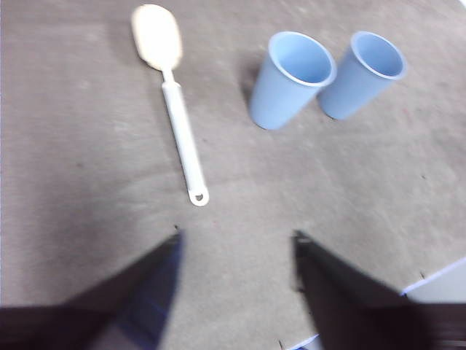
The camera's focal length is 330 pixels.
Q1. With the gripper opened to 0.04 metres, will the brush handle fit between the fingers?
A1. yes

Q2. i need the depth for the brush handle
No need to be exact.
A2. 0.38 metres

